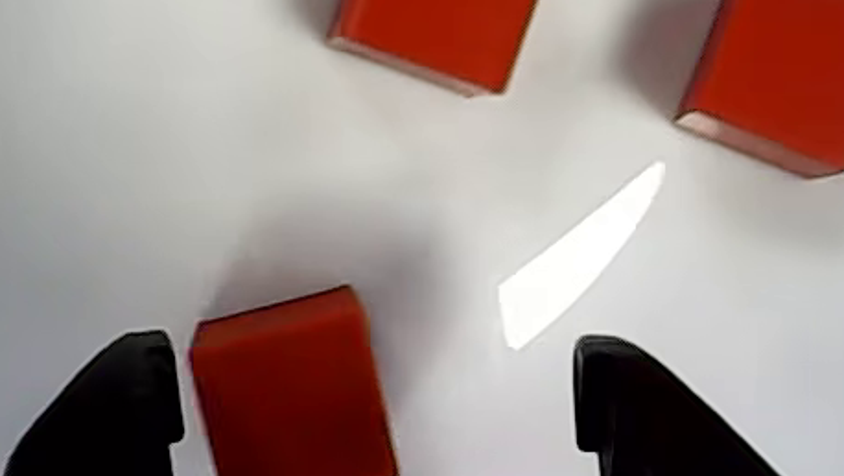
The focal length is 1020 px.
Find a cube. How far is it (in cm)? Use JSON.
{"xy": [286, 380], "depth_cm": 12.2}
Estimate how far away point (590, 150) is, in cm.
14.7
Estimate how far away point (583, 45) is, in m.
0.145
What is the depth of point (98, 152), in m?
0.134
